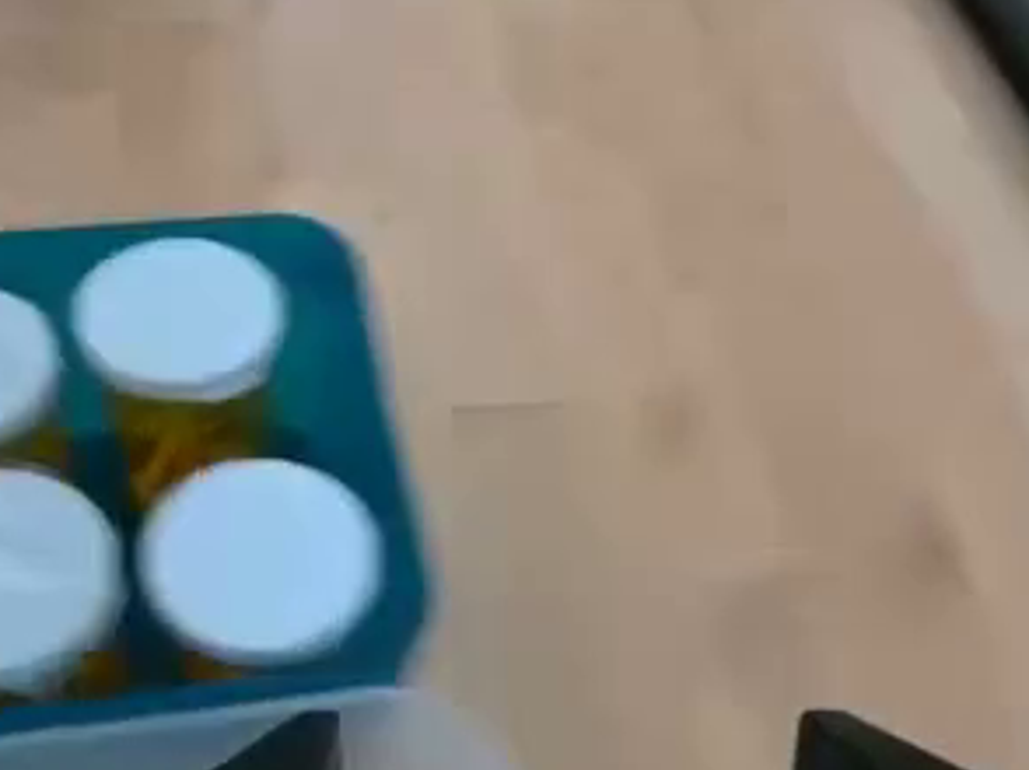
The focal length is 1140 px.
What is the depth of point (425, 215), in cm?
37.8
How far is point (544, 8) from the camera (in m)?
0.449
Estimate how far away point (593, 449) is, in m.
0.333
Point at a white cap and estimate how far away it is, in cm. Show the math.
Location: (260, 537)
Opposite edges: (141, 561), (379, 561)
Span in the image = 379 - 141 = 238 px
Real span ≈ 4.6 cm
Depth = focal length · real span / span in the image = 1140 · 4.6 / 238 = 22.0 cm
